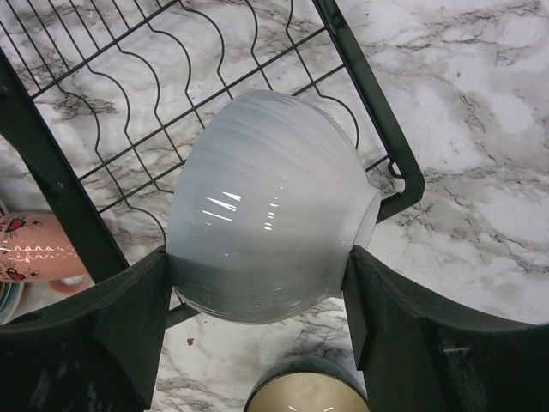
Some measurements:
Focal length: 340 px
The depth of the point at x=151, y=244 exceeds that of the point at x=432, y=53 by 5.0 cm.
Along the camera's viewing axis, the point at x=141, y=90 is 33.6 cm out.
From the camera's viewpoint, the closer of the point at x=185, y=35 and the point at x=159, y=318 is the point at x=159, y=318.
